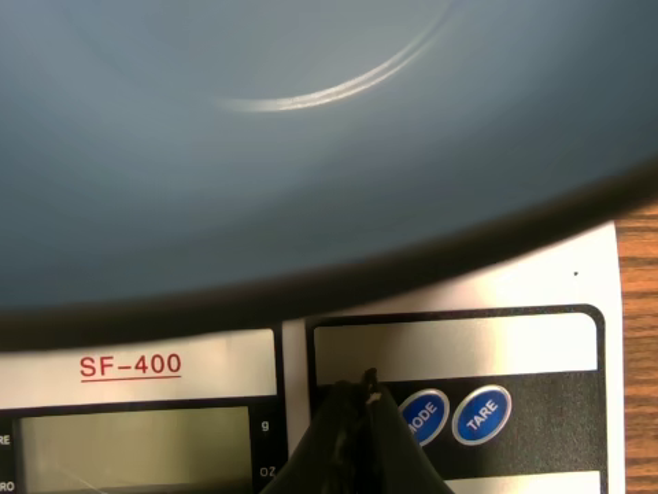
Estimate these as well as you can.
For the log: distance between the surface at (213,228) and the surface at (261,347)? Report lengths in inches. 1.1
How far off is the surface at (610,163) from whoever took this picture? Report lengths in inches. 4.0
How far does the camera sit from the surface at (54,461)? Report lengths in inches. 4.1
